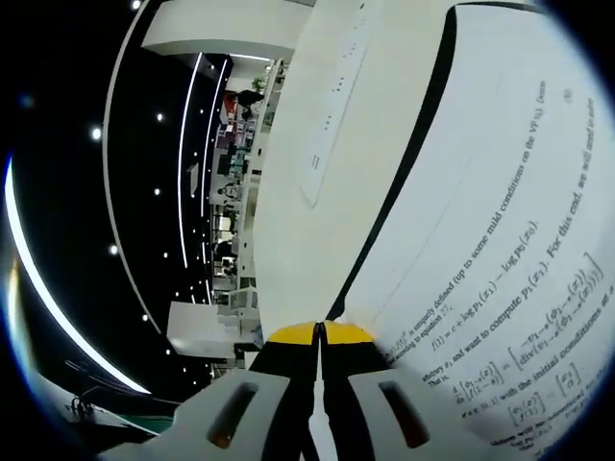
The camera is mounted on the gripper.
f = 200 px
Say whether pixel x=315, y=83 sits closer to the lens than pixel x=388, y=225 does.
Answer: no
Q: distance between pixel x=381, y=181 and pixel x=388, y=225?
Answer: 35 mm
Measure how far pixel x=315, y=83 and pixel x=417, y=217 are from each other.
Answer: 293 mm
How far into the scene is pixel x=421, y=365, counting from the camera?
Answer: 60 mm
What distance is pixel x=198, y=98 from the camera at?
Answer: 4128 mm
